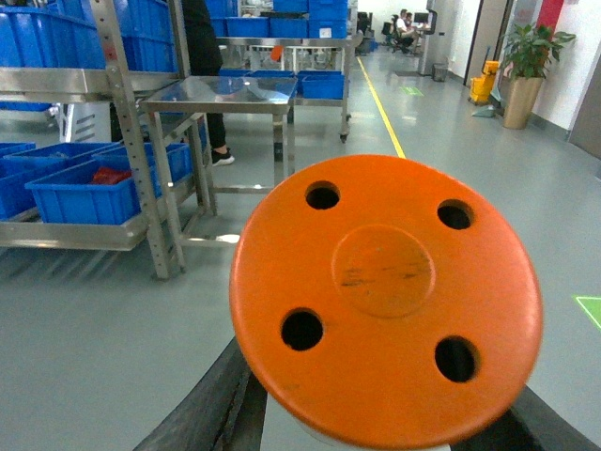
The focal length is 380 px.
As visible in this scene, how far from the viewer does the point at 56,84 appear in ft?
3.796

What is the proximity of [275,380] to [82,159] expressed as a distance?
7.327 feet

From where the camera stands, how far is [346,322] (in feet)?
0.251

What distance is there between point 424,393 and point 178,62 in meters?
2.079

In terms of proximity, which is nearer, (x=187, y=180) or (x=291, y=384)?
(x=291, y=384)

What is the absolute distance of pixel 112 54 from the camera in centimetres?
123.4

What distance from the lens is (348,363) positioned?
2.90 inches

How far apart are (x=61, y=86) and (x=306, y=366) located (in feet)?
4.629

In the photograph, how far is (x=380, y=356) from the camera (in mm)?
75

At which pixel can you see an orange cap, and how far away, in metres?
(385,296), 0.077 metres

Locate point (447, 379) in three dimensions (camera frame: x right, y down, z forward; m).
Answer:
(0.027, 0.028, 0.073)

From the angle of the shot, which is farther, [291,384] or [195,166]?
[195,166]

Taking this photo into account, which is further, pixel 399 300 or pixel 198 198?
pixel 198 198

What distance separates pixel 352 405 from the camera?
0.070 metres

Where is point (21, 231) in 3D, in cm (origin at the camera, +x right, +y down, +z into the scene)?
(-110.8, -1.1, 145.8)

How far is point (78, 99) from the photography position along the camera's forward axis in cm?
119.0

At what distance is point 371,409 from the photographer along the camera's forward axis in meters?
0.070

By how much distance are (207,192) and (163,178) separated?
0.669 metres
